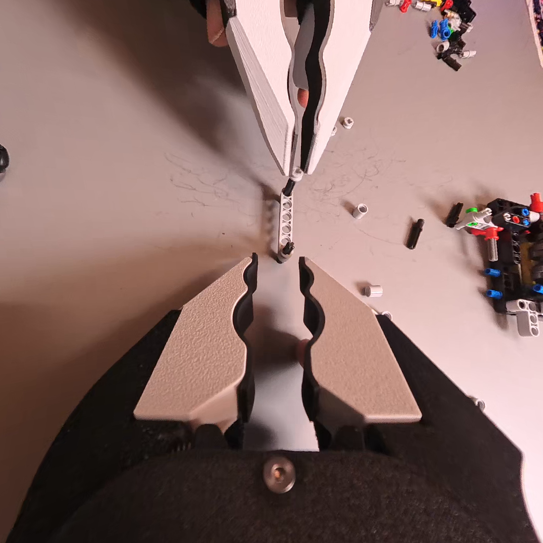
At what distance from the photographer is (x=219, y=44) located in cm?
13.5

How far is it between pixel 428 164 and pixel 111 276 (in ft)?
0.775

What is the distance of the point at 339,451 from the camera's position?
51mm

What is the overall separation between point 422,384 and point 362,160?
0.581 feet

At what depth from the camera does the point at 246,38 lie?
0.374 feet

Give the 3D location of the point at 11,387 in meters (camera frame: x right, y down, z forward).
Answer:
(-0.115, 0.052, 0.123)

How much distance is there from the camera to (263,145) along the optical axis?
0.189 m

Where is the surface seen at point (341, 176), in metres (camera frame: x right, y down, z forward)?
(0.050, -0.067, 0.195)

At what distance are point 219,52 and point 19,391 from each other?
23.9 centimetres

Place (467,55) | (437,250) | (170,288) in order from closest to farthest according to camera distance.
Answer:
(170,288) → (437,250) → (467,55)

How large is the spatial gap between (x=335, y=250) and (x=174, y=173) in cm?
11.1

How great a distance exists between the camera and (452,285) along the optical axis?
18.5 cm

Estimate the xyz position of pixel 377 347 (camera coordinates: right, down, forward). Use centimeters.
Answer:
(3.2, 2.3, 7.9)

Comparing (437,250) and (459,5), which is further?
(459,5)

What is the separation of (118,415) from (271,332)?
9.6 centimetres

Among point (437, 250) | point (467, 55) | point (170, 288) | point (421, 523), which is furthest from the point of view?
point (467, 55)

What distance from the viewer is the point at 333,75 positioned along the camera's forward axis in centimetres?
12.8

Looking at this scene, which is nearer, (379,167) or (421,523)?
(421,523)

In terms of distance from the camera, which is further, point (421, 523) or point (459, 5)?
point (459, 5)

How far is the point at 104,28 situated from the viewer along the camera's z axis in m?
0.192

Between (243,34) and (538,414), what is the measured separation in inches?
10.64

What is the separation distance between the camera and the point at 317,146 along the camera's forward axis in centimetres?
14.1

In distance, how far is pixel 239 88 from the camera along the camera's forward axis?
20.0 cm
